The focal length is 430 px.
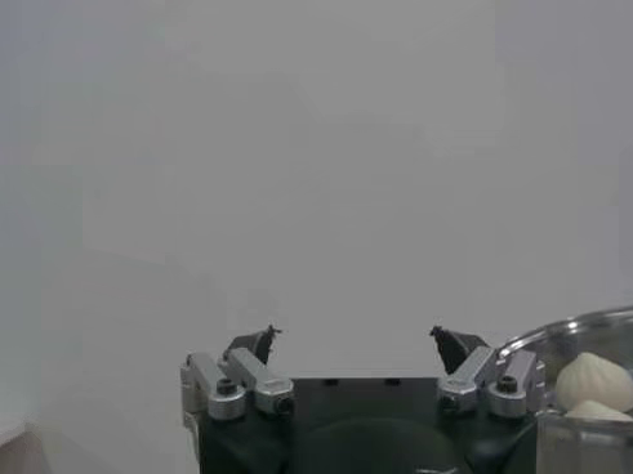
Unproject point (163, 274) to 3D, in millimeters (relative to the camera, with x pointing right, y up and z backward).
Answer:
(-244, -61, -685)

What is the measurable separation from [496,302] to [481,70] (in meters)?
0.38

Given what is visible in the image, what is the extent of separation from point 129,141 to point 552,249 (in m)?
0.70

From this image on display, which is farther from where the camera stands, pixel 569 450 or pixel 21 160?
pixel 21 160

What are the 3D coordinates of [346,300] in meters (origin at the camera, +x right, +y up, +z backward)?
(0.048, -0.102, -0.680)

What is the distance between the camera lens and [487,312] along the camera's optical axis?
675 millimetres

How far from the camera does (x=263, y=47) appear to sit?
2.250ft

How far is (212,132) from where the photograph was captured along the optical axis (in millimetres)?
686

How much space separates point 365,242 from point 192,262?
27.8cm

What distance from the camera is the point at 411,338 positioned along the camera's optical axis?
0.68 metres

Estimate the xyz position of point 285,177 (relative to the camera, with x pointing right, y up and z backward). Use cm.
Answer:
(-4.9, 9.6, -68.4)

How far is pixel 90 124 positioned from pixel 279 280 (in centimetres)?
39.0

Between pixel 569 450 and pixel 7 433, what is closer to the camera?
pixel 569 450

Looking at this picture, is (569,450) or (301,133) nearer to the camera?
(569,450)

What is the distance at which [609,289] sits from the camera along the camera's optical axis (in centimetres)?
67.0

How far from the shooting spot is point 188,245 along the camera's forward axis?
0.69 m

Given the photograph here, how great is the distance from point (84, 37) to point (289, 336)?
57.8 centimetres

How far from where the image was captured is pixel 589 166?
676 mm

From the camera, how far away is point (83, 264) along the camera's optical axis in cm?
68.6

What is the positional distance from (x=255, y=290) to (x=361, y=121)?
1.051 ft

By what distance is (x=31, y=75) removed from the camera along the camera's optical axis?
0.69 meters
